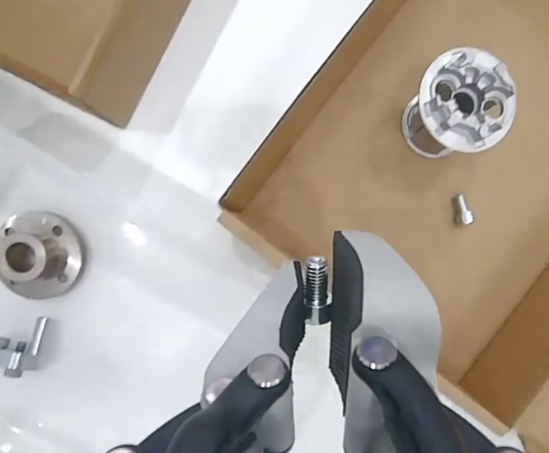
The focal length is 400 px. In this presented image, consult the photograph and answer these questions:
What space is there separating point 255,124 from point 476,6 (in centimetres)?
18.4

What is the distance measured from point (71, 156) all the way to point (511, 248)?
1.029 feet

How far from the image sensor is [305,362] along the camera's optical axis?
0.28 m

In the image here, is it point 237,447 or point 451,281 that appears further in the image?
point 451,281

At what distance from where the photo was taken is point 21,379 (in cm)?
28.4

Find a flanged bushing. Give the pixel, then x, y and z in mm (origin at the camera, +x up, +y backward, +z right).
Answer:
(38, 253), at (-19, -264, -146)

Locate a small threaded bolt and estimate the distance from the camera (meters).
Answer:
(316, 284), 0.120 meters

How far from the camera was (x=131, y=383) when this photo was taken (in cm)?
28.2

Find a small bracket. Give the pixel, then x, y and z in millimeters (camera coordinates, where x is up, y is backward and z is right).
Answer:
[10,353], at (-81, -263, -165)

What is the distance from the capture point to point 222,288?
280 millimetres

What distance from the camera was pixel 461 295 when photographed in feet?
0.90

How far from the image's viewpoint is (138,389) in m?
0.28

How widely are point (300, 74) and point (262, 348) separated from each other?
228mm

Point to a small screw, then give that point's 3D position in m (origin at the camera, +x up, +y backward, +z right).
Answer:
(462, 209), at (0.009, -0.267, 0.131)

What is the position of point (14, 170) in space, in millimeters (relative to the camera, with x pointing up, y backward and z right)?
(34, -280, -169)

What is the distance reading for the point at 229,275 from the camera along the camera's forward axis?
0.917ft

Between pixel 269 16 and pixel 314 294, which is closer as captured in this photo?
pixel 314 294

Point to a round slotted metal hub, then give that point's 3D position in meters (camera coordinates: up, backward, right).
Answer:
[462,103], at (0.068, -0.214, 0.105)

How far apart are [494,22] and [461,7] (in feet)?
0.09

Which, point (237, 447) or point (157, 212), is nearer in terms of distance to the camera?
point (237, 447)

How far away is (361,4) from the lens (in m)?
0.27

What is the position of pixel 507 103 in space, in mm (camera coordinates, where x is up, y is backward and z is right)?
(70, -214, 133)
